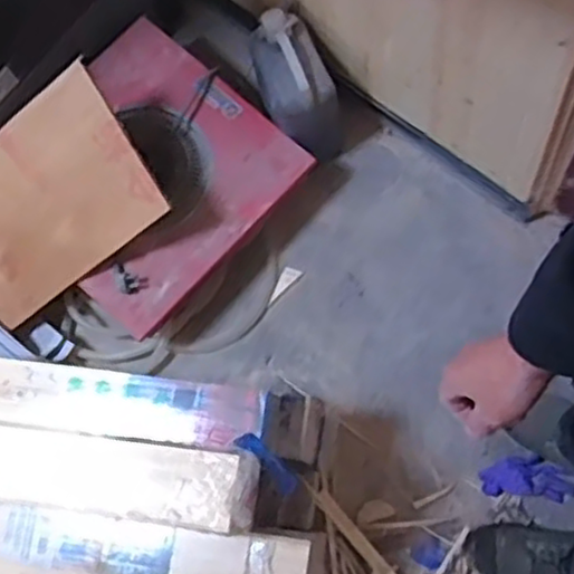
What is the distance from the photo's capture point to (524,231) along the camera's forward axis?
1524 mm

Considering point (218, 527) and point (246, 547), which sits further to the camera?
point (246, 547)

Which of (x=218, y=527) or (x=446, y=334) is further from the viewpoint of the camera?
(x=446, y=334)

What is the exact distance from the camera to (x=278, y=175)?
4.805 ft

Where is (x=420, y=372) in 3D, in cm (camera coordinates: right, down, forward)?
(25.3, 16.2, 147.8)

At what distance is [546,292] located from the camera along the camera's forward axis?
0.543m

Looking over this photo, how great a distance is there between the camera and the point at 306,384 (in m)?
1.509

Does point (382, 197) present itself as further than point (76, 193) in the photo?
Yes

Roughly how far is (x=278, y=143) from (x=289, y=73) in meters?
0.145

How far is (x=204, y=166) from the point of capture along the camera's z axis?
1.512m

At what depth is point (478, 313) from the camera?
1.480m

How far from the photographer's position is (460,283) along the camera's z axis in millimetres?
1516

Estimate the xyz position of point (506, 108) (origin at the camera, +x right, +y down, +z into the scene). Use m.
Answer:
(0.344, -0.279, 1.225)

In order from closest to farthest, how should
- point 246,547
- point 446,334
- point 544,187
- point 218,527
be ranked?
point 218,527, point 246,547, point 544,187, point 446,334

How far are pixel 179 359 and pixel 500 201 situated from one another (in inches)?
28.14

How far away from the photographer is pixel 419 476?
4.623ft

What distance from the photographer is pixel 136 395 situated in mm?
1164

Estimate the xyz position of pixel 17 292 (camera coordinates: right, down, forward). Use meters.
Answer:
(-0.517, 0.010, 1.531)

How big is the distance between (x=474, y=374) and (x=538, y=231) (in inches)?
37.27

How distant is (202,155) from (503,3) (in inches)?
26.45

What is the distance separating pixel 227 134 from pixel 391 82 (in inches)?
12.65

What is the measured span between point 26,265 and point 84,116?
32.4 cm

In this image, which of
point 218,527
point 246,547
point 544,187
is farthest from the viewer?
point 544,187
